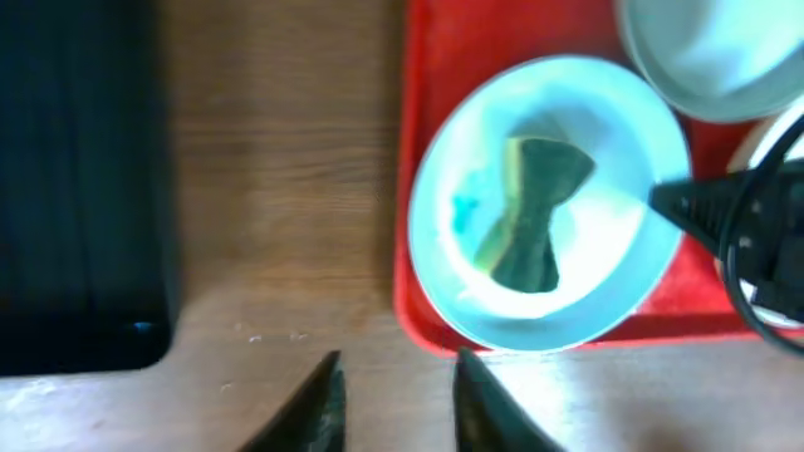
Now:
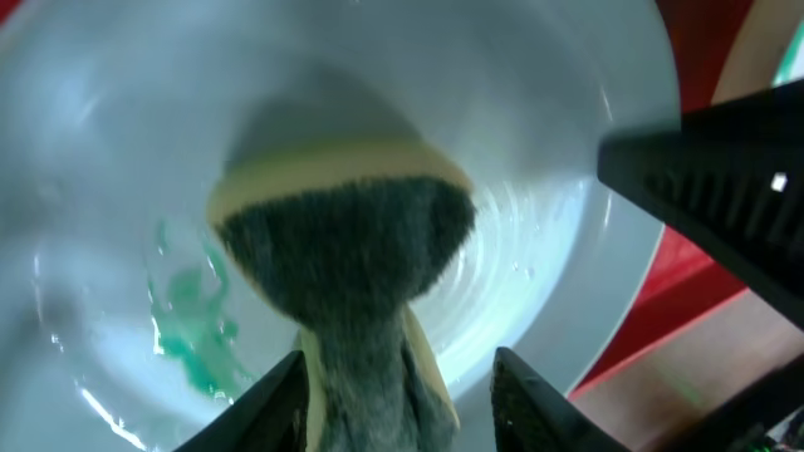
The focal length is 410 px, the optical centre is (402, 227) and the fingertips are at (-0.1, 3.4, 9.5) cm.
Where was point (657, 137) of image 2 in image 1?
[680, 185]
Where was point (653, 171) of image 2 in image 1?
[676, 200]
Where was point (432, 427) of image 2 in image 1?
[554, 270]
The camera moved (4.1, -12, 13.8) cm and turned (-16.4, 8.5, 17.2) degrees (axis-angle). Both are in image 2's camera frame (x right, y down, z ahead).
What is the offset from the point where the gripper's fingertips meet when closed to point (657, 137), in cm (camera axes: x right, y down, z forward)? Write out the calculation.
Same point in image 1: (680, 185)
Lens distortion: small
Corrected for the turn = (680, 185) rotated by (16.4, -8.5, -17.2) degrees = (579, -6)
Parallax in y = -6 - 137 = -143 px
Pixels from centre = -6 - 227 = -233 px
Depth = (focal length × move down - pixels from centre × move ahead) / parallax = (410 × (-12) - (-233) × 13.8) / (-143) = (-4920 - (-3215.4)) / (-143) = -1704.6 / (-143) = 11.9 cm
Right of the camera = (x - centre x) × depth / focal length = (657 - 402) × 11.9 / 410 = 7.4 cm
Down from the camera = (y - centre y) × depth / focal length = (137 - 227) × 11.9 / 410 = -2.6 cm
From the fingertips = (right, down, depth) - fingertips = (7.4, -2.6, 11.9) - (-0.1, 3.4, 9.5) = (7.5, -6.0, 2.4) cm
Would closing now pinch that exact spot? no
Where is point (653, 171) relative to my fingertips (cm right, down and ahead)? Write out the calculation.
Same point in image 1: (676, 200)
Lens distortion: small
Corrected for the turn = (676, 200) rotated by (16.4, -8.5, -17.2) degrees = (578, 12)
Parallax in y = 12 - 171 = -159 px
Pixels from centre = 12 - 227 = -215 px
Depth = (focal length × move down - pixels from centre × move ahead) / parallax = (410 × (-12) - (-215) × 13.8) / (-159) = (-4920 - (-2967)) / (-159) = -1953 / (-159) = 12.3 cm
Right of the camera = (x - centre x) × depth / focal length = (653 - 402) × 12.3 / 410 = 7.5 cm
Down from the camera = (y - centre y) × depth / focal length = (171 - 227) × 12.3 / 410 = -1.7 cm
From the fingertips = (right, down, depth) - fingertips = (7.5, -1.7, 12.3) - (-0.1, 3.4, 9.5) = (7.6, -5.1, 2.8) cm
Would closing now pinch that exact spot? no
